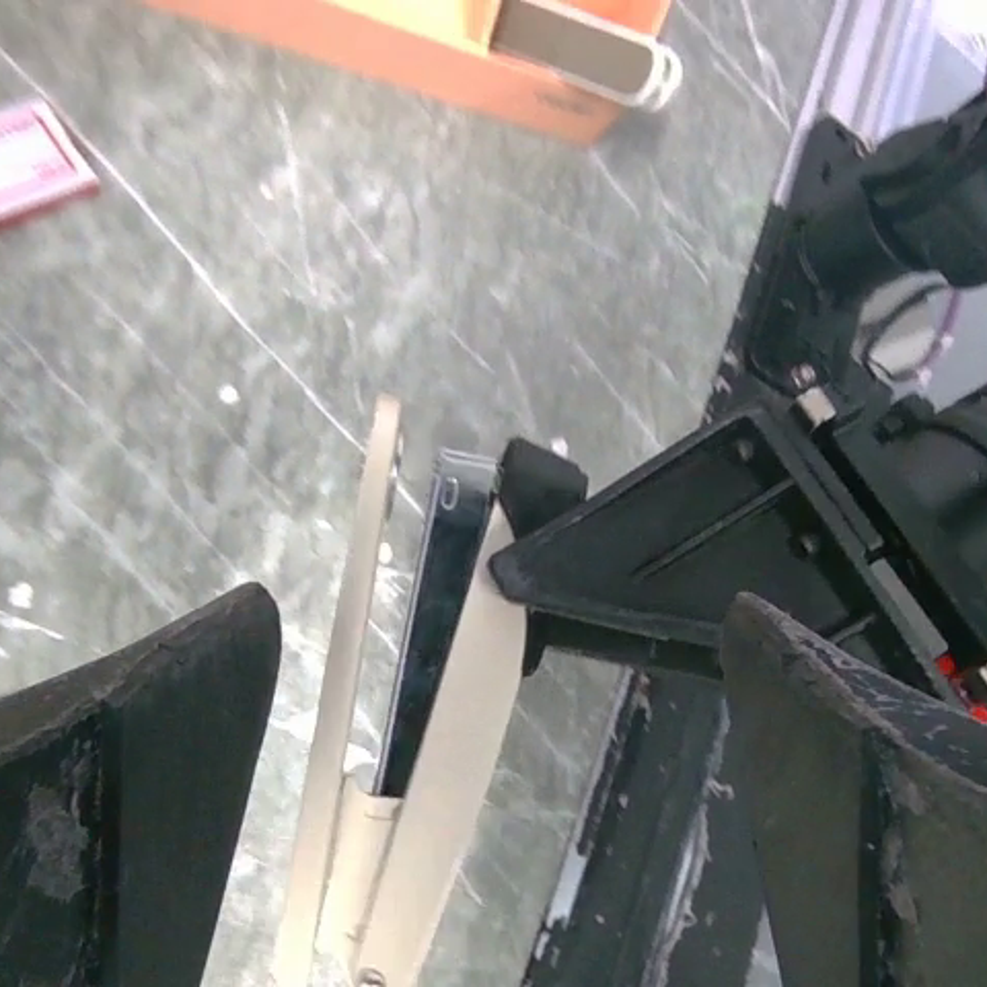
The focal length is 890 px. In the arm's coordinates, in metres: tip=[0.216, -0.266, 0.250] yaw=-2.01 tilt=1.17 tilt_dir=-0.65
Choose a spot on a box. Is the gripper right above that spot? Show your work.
Box: pixel (418, 42)
Spot straight below the gripper: (252, 660)
Gap right in the image ≈ 0.043 m
Gap up in the image ≈ 0.283 m
Image right, in the arm's axes = (cos(yaw), sin(yaw)) = (cos(-2.01), sin(-2.01)) = (-0.425, -0.905)
Image up, in the arm's axes = (-sin(yaw), cos(yaw)) = (0.905, -0.425)
Move = gap right × image right + gap up × image up = 0.043 × (-0.425, -0.905) + 0.283 × (0.905, -0.425) = (0.238, -0.159) m
New position = tip + move = (0.216, -0.266) + (0.238, -0.159) = (0.454, -0.425) m
Length of the move = √(0.238² + (-0.159)²) = 0.286 m
Lined up (within 0.02 m)? 0.286 ≥ 0.02, so no
